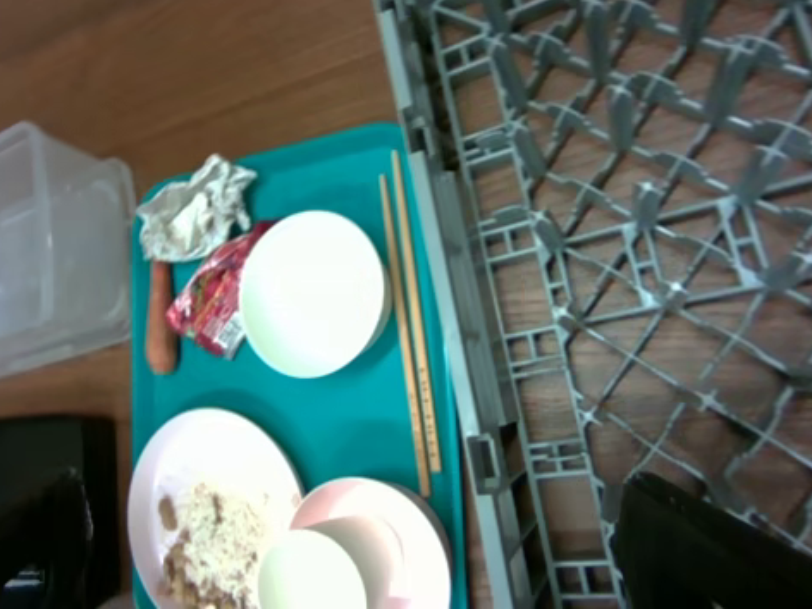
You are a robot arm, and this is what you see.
> Image-space vertical direction needed to move the white bowl at x=315, y=288 onto the white plate at x=212, y=448: up or down?
Down
> Relative to the gripper, is the white bowl at x=315, y=288 positioned on the left or the right in this image?
Left
> So in this frame, is the white plate at x=212, y=448 off to the left or the right of the gripper?
Left
